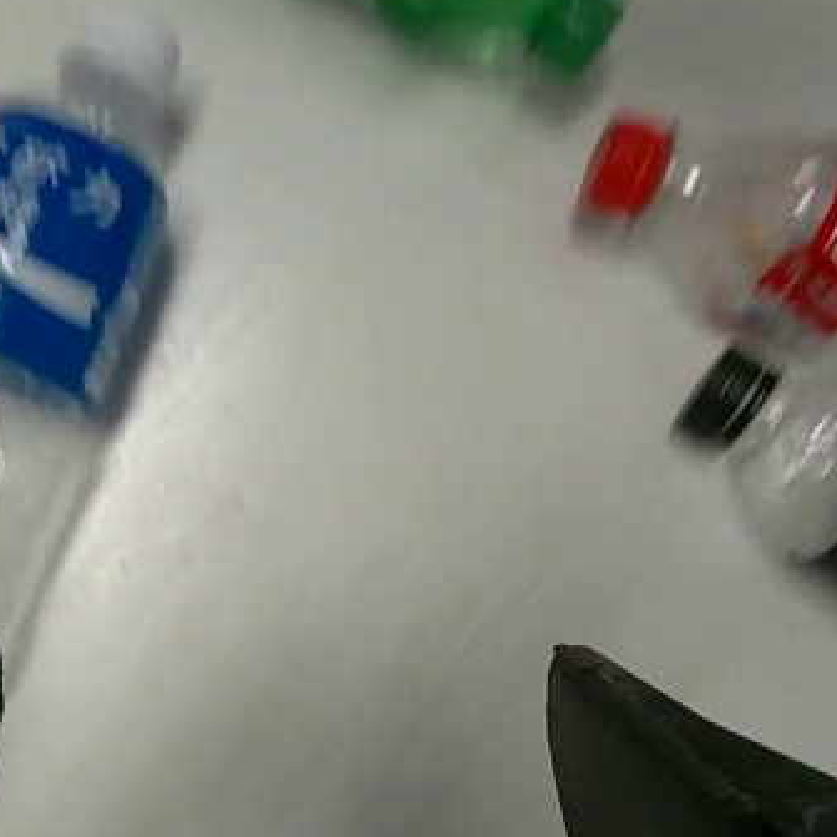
Q1. Would moving the green bottle at (487, 6) a bit to the right, as the camera sees it, bring it sideways closer to the white cap at (133, 46)?
A1. No

Q2. To slide the white cap at (133, 46) toward the centre of the photo, which side of it should you push on, left or right?
A2. Left

